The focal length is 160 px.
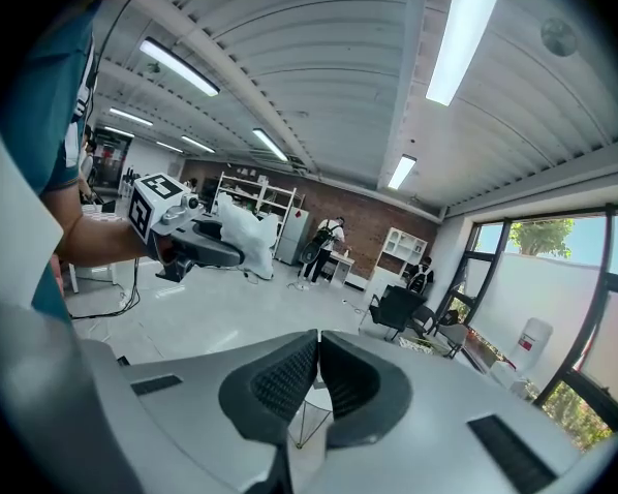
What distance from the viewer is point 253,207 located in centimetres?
533.3

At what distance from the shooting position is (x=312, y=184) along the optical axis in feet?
16.94

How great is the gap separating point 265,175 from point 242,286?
15.462 feet

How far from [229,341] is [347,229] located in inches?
168.41

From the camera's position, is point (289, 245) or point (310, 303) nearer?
point (310, 303)

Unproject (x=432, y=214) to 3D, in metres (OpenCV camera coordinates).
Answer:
(3.688, -1.025, 3.901)

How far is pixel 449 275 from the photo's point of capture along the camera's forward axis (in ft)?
9.35

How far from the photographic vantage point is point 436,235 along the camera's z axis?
3.88 metres

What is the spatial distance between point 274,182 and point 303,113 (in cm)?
349.5

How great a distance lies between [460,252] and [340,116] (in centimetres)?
380.7

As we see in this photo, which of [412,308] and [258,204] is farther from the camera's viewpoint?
[258,204]

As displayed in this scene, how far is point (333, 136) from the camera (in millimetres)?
2857

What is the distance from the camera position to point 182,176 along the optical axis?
6.26m

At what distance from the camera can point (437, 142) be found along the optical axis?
1.65 metres

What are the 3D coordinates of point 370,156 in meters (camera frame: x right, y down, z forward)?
(1.320, -1.993, 3.029)

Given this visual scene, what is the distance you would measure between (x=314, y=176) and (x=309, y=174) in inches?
8.11

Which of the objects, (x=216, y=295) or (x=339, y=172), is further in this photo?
(x=339, y=172)

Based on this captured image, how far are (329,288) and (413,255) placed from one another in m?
2.64

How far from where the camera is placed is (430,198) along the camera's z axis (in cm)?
353.5

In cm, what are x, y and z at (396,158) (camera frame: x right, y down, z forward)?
(170.9, -178.0, 263.8)

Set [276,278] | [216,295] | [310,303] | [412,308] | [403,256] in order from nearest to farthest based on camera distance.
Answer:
[412,308] → [216,295] → [310,303] → [276,278] → [403,256]

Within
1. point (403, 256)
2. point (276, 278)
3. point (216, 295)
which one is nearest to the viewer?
point (216, 295)

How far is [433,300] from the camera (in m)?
2.98
